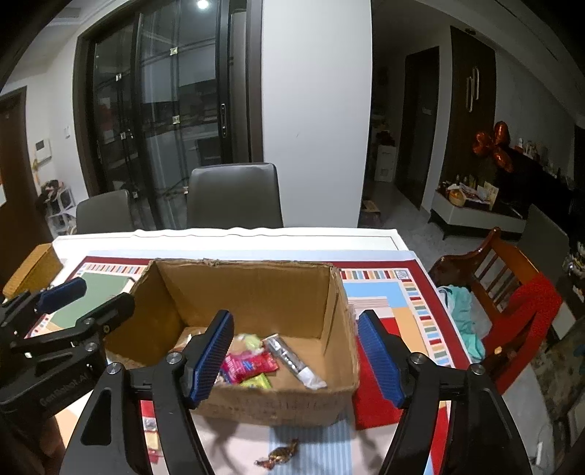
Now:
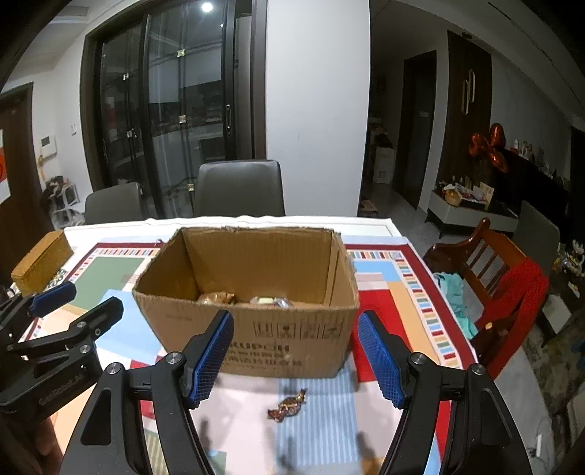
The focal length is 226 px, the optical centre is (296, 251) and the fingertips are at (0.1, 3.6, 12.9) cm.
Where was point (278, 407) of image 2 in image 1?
[268, 457]
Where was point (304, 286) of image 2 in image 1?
[299, 321]
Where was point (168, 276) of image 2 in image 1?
[144, 315]
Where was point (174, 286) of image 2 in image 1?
[151, 323]
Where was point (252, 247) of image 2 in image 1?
[237, 281]
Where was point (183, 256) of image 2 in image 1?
[161, 288]
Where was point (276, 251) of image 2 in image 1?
[265, 285]
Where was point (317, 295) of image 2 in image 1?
[314, 330]
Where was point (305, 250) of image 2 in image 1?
[298, 285]
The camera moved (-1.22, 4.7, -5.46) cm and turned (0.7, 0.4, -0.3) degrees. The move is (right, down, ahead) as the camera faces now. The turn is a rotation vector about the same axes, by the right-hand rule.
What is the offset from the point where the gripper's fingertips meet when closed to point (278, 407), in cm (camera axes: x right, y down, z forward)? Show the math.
Same point in image 1: (268, 457)
Lens distortion: too large to triangulate
Depth ≈ 23.5 cm
Right of the camera ≈ -2.2 cm
Down from the camera ≈ 19.7 cm
From the fingertips = (right, down, depth) - fingertips = (-2.2, 19.7, 23.5) - (0.1, 3.6, 12.9) = (-2.3, 16.1, 10.6) cm
Between the fingers? no
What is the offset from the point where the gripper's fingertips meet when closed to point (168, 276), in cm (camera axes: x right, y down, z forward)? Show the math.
Same point in image 1: (144, 315)
Lens distortion: too large to triangulate
Depth ≈ 27.0 cm
Right of the camera ≈ -17.3 cm
Down from the camera ≈ 3.4 cm
From the fingertips = (right, down, depth) - fingertips = (-17.3, 3.4, 27.0) - (0.1, 3.6, 12.9) = (-17.4, -0.2, 14.1) cm
Between the fingers? no
